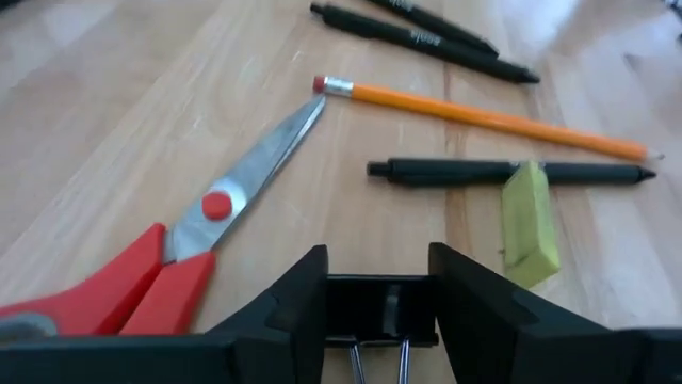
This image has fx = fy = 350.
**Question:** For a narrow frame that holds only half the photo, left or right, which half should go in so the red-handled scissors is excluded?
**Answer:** Right.

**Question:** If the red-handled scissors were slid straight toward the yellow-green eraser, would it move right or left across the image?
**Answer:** Right.

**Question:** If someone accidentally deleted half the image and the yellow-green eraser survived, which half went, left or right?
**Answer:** Left.

